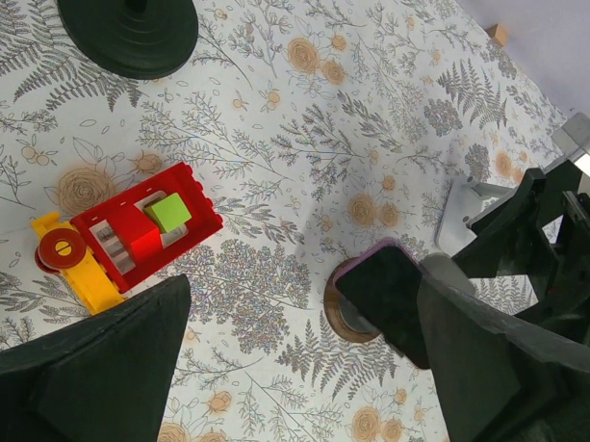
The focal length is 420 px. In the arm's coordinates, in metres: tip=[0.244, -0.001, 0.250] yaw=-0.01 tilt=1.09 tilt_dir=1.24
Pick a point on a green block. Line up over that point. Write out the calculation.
Green block: pixel (167, 212)
Where the gripper would land: (160, 287)
Gap right in the image ≈ -0.003 m
Gap up in the image ≈ 0.060 m
Image right, in the arm's axes = (cos(yaw), sin(yaw)) = (cos(-0.01), sin(-0.01)) = (1.000, -0.010)
Image up, in the arm's axes = (-sin(yaw), cos(yaw)) = (0.010, 1.000)
Move = gap right · image right + gap up · image up = -0.003 · (1.000, -0.010) + 0.060 · (0.010, 1.000) = (-0.002, 0.060) m
New position = tip + move = (0.244, -0.001) + (-0.002, 0.060) = (0.242, 0.059) m
Length of the move = √((-0.002)² + 0.060²) = 0.060 m
Already lined up (within 0.02 m)? 0.060 ≥ 0.02, so no
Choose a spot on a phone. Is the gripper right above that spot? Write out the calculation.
Phone: pixel (377, 281)
Where the gripper would land: (160, 287)
Gap right in the image ≈ 0.167 m
Gap up in the image ≈ 0.006 m
Image right, in the arm's axes = (cos(yaw), sin(yaw)) = (cos(-0.01), sin(-0.01)) = (1.000, -0.010)
Image up, in the arm's axes = (-sin(yaw), cos(yaw)) = (0.010, 1.000)
Move = gap right · image right + gap up · image up = 0.167 · (1.000, -0.010) + 0.006 · (0.010, 1.000) = (0.167, 0.004) m
New position = tip + move = (0.244, -0.001) + (0.167, 0.004) = (0.411, 0.003) m
Length of the move = √(0.167² + 0.004²) = 0.167 m
Lined up (within 0.02 m)? 0.167 ≥ 0.02, so no
